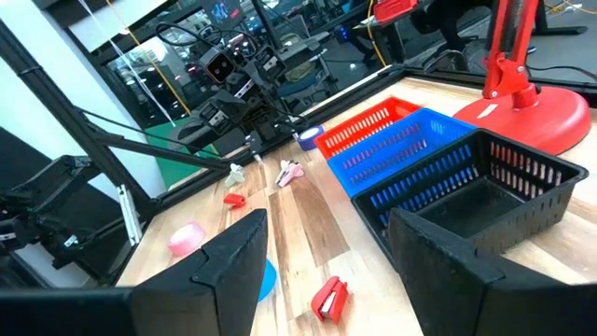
> Fingertips: closer than 0.1 m to the black bin seen at <488, 188>?
1: Yes 2: No
2
> Quick one: fingertip distance to the small basket seen at <366, 124>?
1: 0.827 m 2: 1.577 m 3: 0.434 m 4: 3.005 m
3
